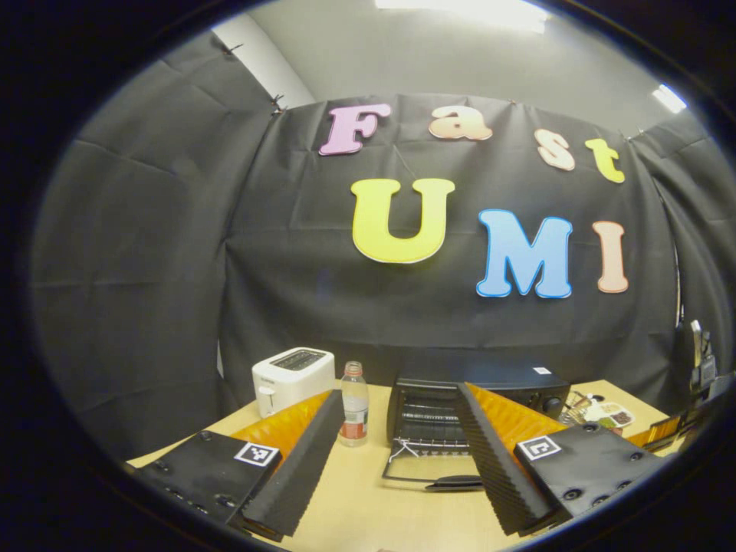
Query: Where in the image do you see the electric oven, and how far from the camera (in metres)? Answer "n/a" if you can't see it.
Result: [433, 414], 0.442 m
Query: Estimate the distance that separates the white toaster seen at [293, 378] and point [333, 434]. Answer "n/a" if you can't see it.
Result: ~0.394 m.
Query: Locate the bottle and estimate the distance from the camera (metres). Answer "n/a" if you can't see it.
Result: [354, 404], 0.411 m
